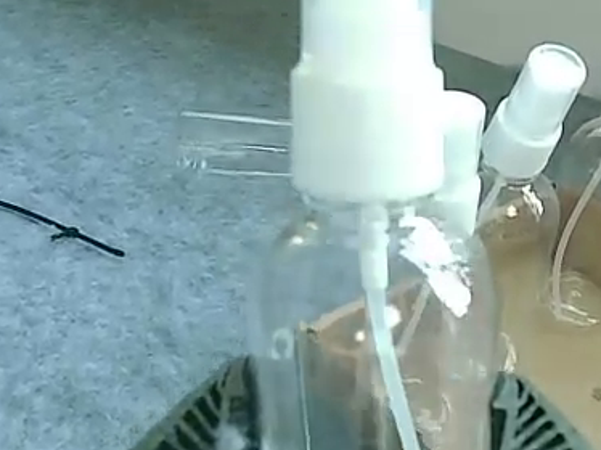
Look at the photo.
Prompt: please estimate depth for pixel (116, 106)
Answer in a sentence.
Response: Pixel (116, 106) has a depth from the camera of 476mm.

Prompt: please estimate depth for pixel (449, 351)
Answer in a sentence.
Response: Pixel (449, 351) has a depth from the camera of 105mm.

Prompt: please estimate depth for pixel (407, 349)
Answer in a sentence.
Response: Pixel (407, 349) has a depth from the camera of 104mm.

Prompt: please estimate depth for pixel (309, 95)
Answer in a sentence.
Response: Pixel (309, 95) has a depth from the camera of 97mm.

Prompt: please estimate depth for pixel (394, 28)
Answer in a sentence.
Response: Pixel (394, 28) has a depth from the camera of 92mm.

